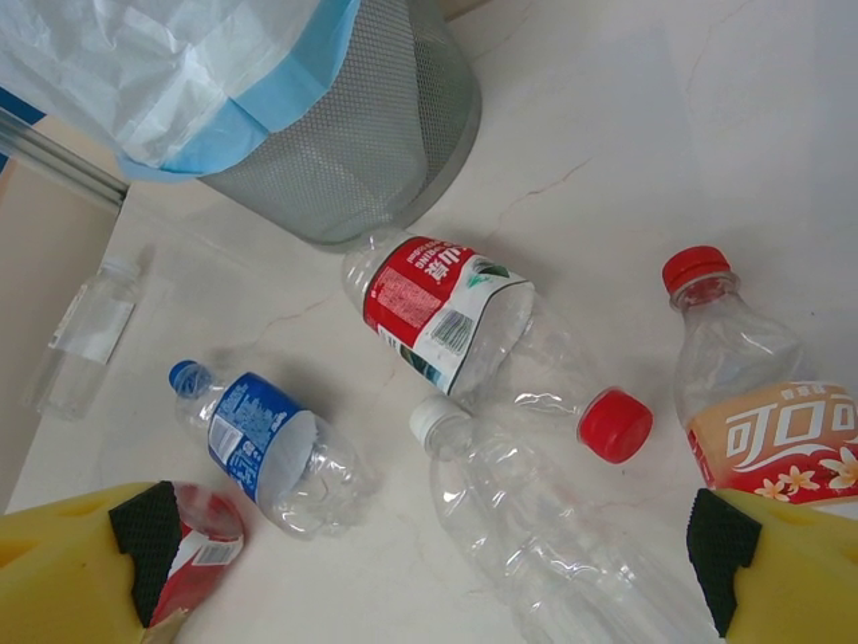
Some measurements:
Prompt: How far off are the gripper fingertips from the red-labelled bottle located at (772, 432)?
Response: 15.7 centimeters, roughly.

